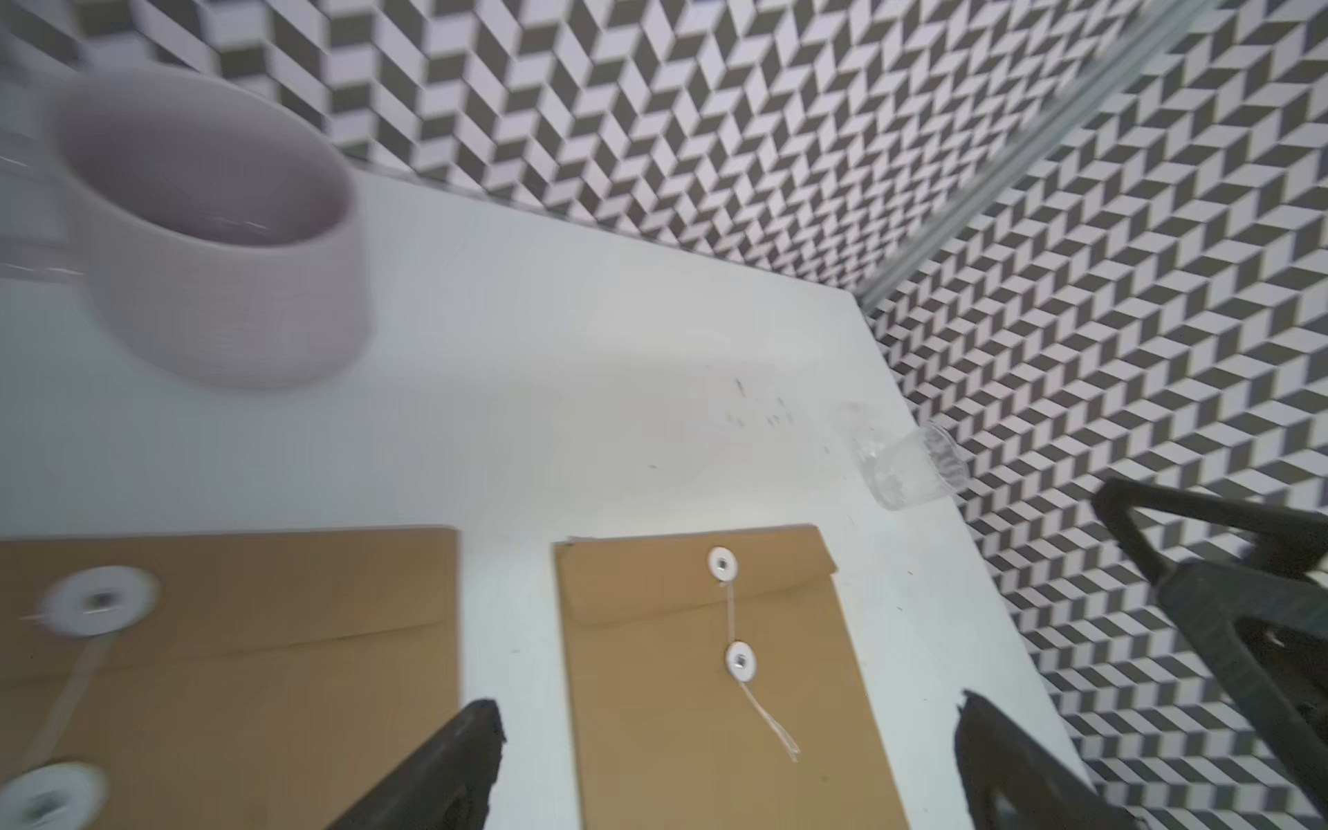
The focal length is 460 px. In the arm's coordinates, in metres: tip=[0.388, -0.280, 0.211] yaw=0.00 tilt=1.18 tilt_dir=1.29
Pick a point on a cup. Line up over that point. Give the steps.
Cup: pixel (205, 194)
Where the gripper would land: (489, 762)
Offset right in the picture ≈ -0.195 m
Offset up in the picture ≈ 0.207 m
Picture right, in the arm's axes = (cos(yaw), sin(yaw)) = (cos(0.00), sin(0.00)) = (1.000, 0.000)
Picture up, in the arm's axes = (-sin(yaw), cos(yaw)) = (0.000, 1.000)
Move = offset right * picture right + offset up * picture up = -0.195 * (1.000, 0.000) + 0.207 * (0.000, 1.000) = (-0.195, 0.207) m
New position = tip + move = (0.388, -0.280) + (-0.195, 0.207) = (0.193, -0.073) m
Length of the move = sqrt((-0.195)^2 + 0.207^2) = 0.284 m
Already lined up (within 0.02 m)? 0.284 >= 0.02, so no
